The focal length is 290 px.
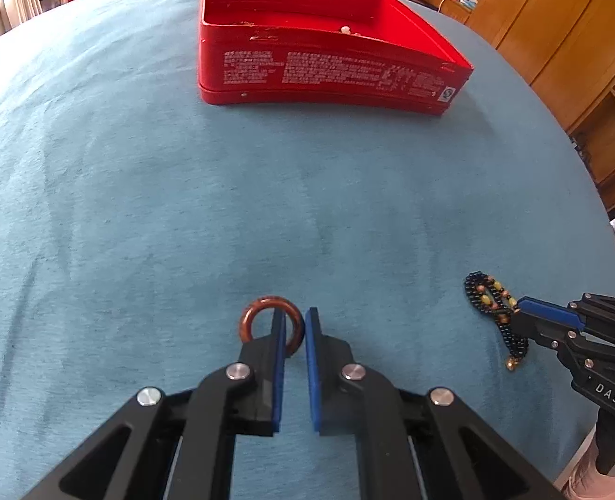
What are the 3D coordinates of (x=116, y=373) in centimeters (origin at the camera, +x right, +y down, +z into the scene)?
(-9.5, 6.3, 11.1)

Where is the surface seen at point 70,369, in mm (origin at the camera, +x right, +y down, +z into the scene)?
(-124, 64, 102)

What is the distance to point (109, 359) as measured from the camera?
0.369 feet

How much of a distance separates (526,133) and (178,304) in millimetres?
511

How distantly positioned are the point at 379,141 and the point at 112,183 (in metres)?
0.199

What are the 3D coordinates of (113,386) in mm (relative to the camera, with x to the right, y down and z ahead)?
(-96, 69, 108)

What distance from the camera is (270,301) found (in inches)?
4.96

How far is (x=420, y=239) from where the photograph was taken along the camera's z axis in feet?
0.607

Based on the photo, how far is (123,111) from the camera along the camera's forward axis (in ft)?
0.563

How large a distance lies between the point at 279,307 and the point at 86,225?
126 millimetres

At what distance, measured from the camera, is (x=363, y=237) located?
17.4 cm

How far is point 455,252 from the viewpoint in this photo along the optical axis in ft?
0.621

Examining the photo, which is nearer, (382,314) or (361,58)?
(382,314)

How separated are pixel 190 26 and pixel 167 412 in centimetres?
36.8

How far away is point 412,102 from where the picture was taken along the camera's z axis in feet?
0.776

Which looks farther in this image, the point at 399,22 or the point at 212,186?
the point at 399,22

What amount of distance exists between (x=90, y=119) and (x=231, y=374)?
0.728ft

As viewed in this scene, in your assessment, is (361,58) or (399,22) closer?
(361,58)

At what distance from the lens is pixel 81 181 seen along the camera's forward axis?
0.142m

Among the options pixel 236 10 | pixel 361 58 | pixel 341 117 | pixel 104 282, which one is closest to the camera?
pixel 104 282

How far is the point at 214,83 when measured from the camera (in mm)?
175

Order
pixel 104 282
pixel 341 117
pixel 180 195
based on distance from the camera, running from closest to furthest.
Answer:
1. pixel 104 282
2. pixel 180 195
3. pixel 341 117

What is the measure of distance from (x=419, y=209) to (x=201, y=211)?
0.147 metres
